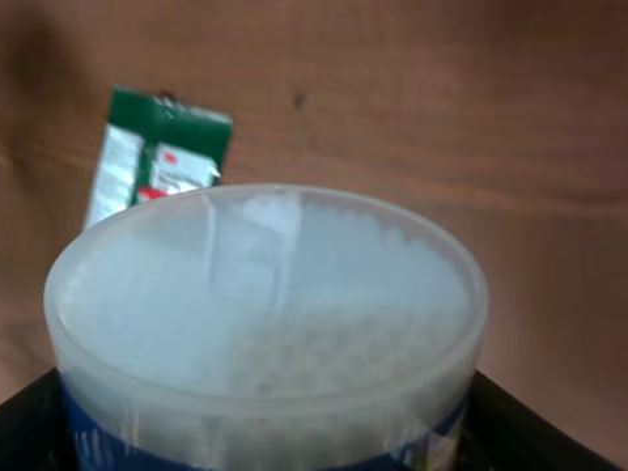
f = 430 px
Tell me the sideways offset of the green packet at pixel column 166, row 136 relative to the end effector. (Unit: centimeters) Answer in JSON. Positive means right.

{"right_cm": -9.5}

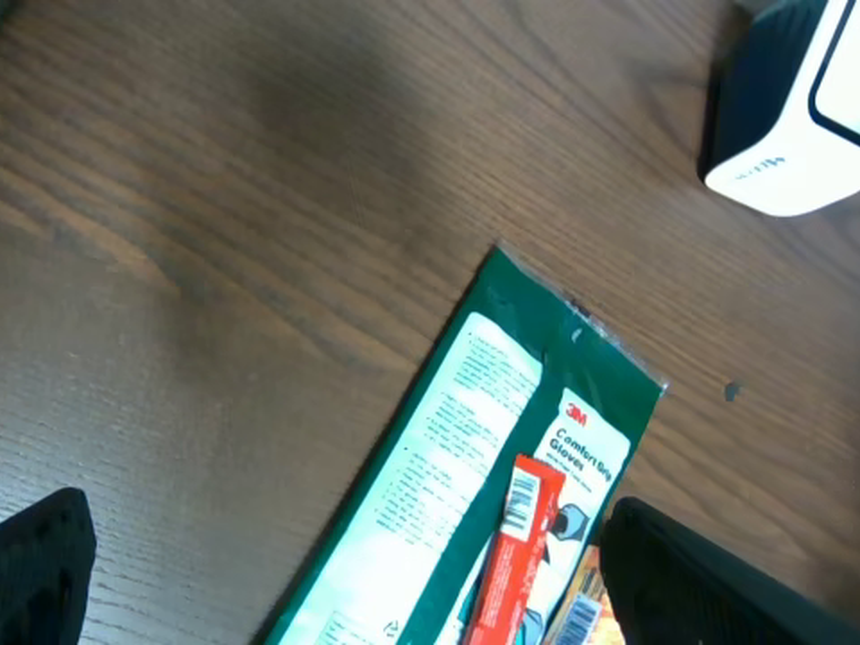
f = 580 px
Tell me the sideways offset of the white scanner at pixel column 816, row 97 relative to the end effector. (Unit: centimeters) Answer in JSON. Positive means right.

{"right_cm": 26.8}

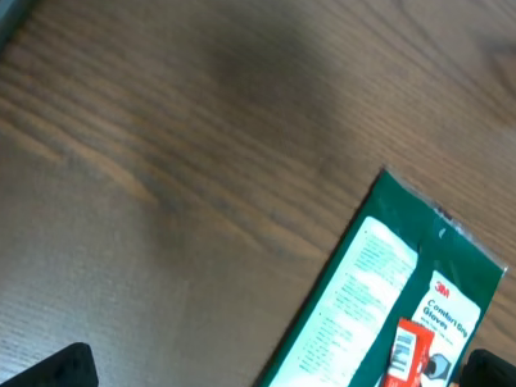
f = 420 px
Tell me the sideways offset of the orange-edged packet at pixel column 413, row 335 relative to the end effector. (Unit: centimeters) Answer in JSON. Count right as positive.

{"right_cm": 9.7}

